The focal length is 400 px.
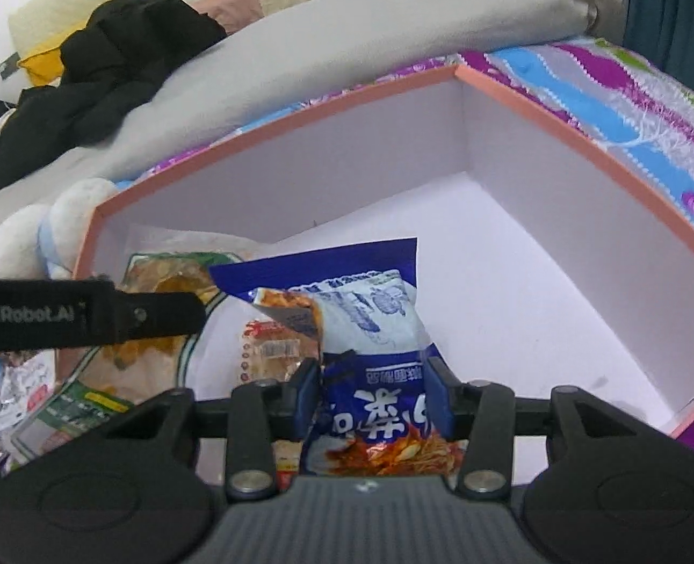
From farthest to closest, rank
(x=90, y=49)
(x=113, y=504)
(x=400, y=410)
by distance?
(x=90, y=49), (x=400, y=410), (x=113, y=504)

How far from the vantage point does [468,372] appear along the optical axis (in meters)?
0.245

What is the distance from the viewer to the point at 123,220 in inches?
11.63

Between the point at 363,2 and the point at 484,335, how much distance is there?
659 mm

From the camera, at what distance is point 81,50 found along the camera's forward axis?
23.31 inches

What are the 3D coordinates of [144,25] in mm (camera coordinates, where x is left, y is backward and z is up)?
(409, -588, 499)

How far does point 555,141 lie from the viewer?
8.69 inches

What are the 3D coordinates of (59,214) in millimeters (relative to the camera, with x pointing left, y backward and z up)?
(304, -334, 68)

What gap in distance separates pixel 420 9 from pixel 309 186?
0.452 metres

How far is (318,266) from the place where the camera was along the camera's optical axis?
5.75 inches

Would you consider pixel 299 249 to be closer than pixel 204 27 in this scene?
Yes

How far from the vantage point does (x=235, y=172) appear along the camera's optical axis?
294mm

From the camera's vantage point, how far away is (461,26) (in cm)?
50.0

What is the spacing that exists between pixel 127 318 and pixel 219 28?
2.609ft

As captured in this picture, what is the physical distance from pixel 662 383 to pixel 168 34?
89.8cm

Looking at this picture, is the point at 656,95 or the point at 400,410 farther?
the point at 656,95

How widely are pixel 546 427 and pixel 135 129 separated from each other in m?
0.654

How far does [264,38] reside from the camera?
2.000 ft

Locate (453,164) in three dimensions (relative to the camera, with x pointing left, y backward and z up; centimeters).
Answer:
(-10.0, -35.6, 11.2)

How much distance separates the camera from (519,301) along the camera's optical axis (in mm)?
268

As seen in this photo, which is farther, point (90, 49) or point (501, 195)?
point (90, 49)

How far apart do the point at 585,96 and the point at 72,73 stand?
951 mm

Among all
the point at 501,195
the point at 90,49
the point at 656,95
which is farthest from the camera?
the point at 90,49
